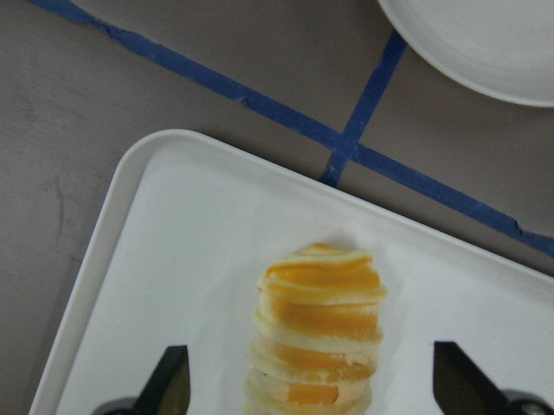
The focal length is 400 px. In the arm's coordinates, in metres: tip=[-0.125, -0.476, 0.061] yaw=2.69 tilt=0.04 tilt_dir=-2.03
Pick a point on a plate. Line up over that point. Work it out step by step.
Plate: at (199, 213)
Going straight down, the gripper lands at: (304, 325)
Offset right in the picture ~ -0.054 m
Offset up in the picture ~ 0.052 m
Picture right, in the arm's axes = (cos(yaw), sin(yaw)) = (cos(2.69), sin(2.69)) = (-0.900, 0.436)
Picture up, in the arm's axes = (-sin(yaw), cos(yaw)) = (-0.436, -0.900)
Move = offset right * picture right + offset up * picture up = -0.054 * (-0.900, 0.436) + 0.052 * (-0.436, -0.900) = (0.026, -0.070) m
Goal = tip + move = (-0.125, -0.476) + (0.026, -0.070) = (-0.099, -0.546) m
Length of the move = sqrt(0.026**2 + (-0.070)**2) = 0.075 m
Lined up already (within 0.02 m)? 0.075 >= 0.02, so no
